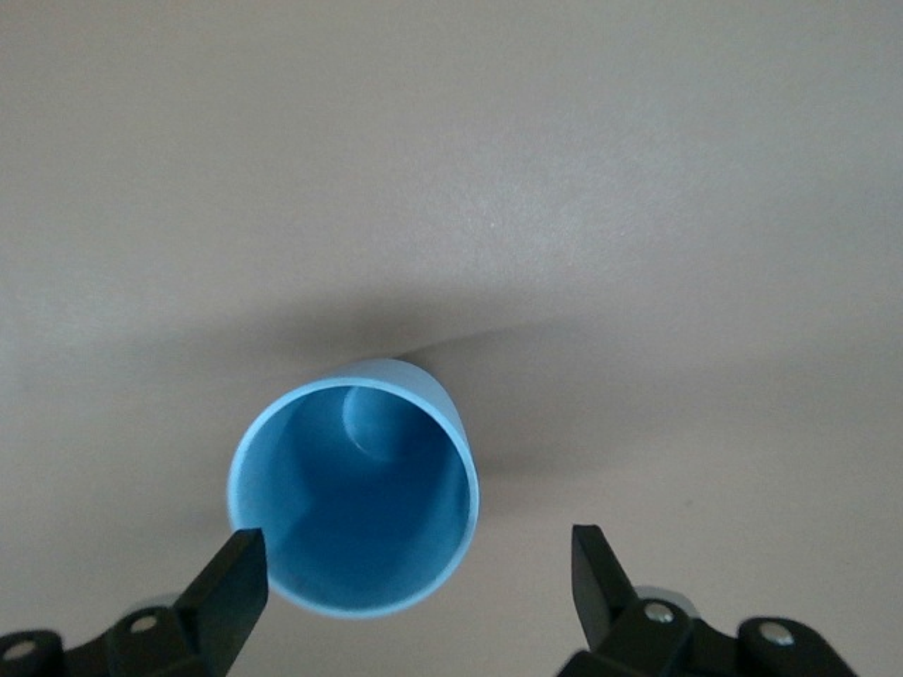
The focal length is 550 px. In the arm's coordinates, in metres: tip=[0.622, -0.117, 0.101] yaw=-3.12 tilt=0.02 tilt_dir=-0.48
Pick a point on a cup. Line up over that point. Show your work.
Cup: at (353, 471)
Where the gripper would land: (435, 435)
Error right in the image ≈ -0.039 m
Error up in the image ≈ -0.012 m
Image right, in the arm's axes = (cos(yaw), sin(yaw)) = (cos(-3.12), sin(-3.12)) = (-1.000, -0.022)
Image up, in the arm's axes = (-sin(yaw), cos(yaw)) = (0.022, -1.000)
Move = error right · image right + error up · image up = -0.039 · (-1.000, -0.022) + (-0.012) · (0.022, -1.000) = (0.039, 0.013) m
New position = tip + move = (0.622, -0.117) + (0.039, 0.013) = (0.661, -0.104) m
Distance to move = √(0.039² + 0.013²) = 0.041 m
Lined up before the move (within 0.02 m)? 0.041 ≥ 0.02, so no
